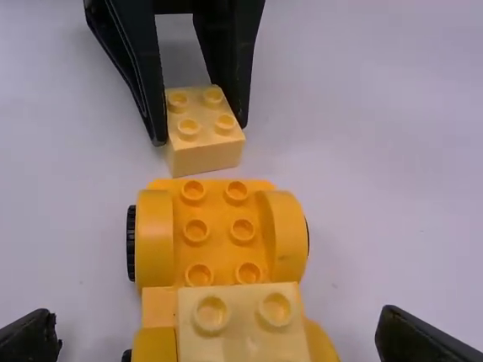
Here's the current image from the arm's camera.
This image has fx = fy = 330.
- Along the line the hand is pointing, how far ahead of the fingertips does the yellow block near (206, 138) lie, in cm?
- 6.7 cm
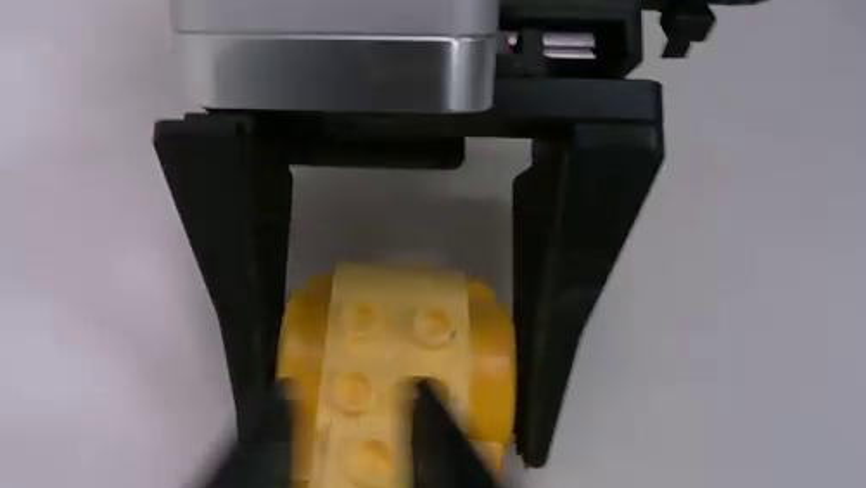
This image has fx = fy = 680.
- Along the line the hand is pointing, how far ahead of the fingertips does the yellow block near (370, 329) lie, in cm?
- 5.1 cm
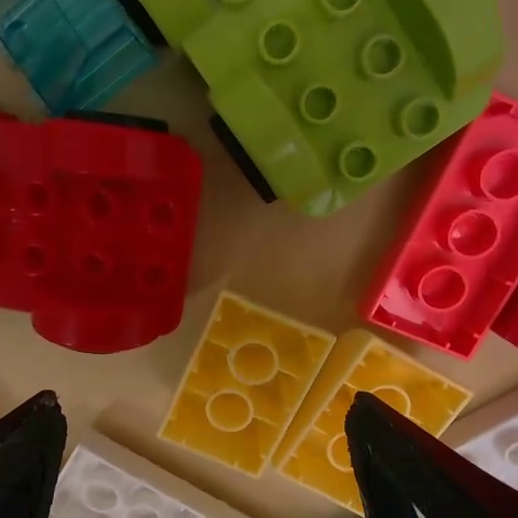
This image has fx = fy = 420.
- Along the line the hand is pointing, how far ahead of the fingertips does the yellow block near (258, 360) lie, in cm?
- 2.2 cm
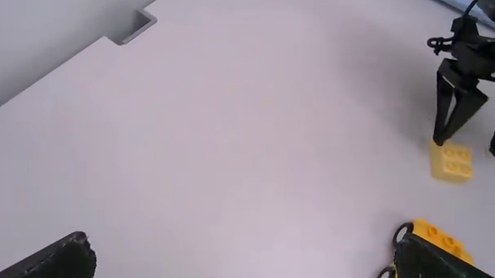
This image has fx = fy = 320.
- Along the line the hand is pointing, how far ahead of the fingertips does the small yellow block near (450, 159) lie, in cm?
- 22.3 cm
